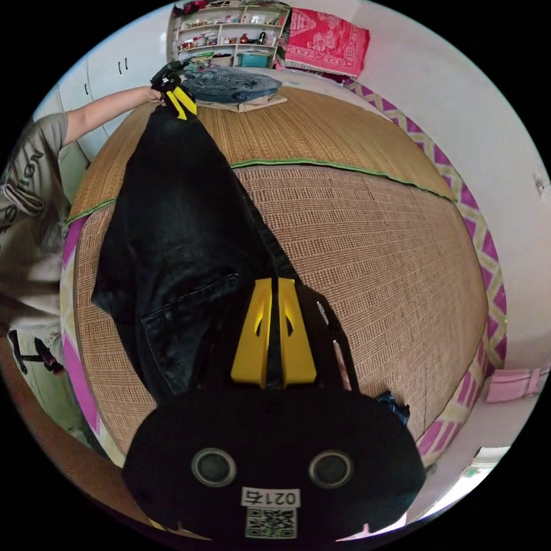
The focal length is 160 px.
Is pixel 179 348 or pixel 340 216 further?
pixel 340 216

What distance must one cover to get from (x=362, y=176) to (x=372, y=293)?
0.36 metres

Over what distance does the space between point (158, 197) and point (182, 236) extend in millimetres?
117

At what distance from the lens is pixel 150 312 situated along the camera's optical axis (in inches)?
8.07

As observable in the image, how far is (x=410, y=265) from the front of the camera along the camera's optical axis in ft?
1.17

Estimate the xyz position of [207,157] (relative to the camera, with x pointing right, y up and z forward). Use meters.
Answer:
(-0.157, 0.271, 0.306)

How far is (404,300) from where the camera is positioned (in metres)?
0.32

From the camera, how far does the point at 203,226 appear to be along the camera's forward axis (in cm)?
26.4

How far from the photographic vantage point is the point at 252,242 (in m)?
0.27

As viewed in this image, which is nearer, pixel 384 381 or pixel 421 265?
pixel 384 381

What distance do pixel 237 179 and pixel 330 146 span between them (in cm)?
34.9

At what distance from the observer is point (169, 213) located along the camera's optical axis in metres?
0.26

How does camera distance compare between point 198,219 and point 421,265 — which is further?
point 421,265

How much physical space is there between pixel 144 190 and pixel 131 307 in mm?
245

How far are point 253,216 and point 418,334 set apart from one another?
47.9cm

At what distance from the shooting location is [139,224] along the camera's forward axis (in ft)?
0.79

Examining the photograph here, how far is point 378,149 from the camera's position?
20.11 inches

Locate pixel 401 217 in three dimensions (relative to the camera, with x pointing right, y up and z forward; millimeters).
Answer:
(392, 183, 405)

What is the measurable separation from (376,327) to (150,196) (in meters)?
0.54

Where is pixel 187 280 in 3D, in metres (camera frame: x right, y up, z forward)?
(-0.134, -0.008, 0.232)

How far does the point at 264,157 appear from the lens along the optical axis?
34.5cm
